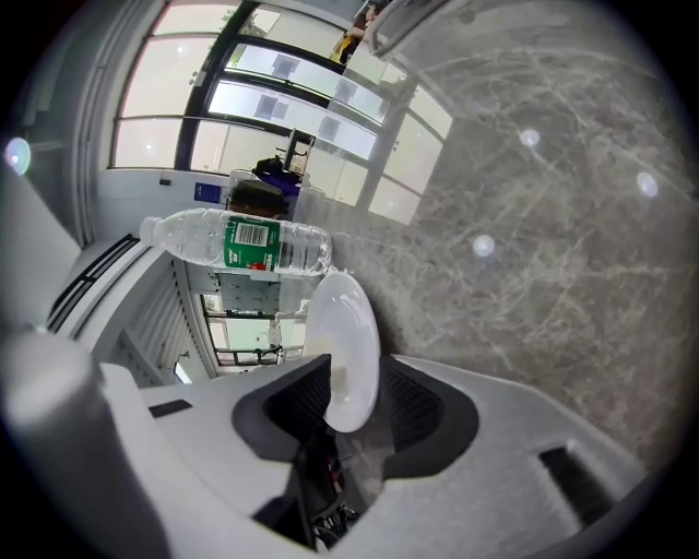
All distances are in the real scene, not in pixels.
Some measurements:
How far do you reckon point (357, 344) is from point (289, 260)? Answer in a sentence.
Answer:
The straight-line distance between point (357, 344) and point (289, 260) is 11.6 centimeters.
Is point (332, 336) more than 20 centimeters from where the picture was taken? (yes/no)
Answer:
no
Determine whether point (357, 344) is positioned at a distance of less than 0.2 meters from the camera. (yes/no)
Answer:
yes
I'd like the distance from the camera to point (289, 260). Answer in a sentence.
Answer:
Looking through the camera, point (289, 260) is about 17.9 centimeters away.
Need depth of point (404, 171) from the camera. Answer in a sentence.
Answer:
The distance from the camera to point (404, 171) is 10.6 centimeters.
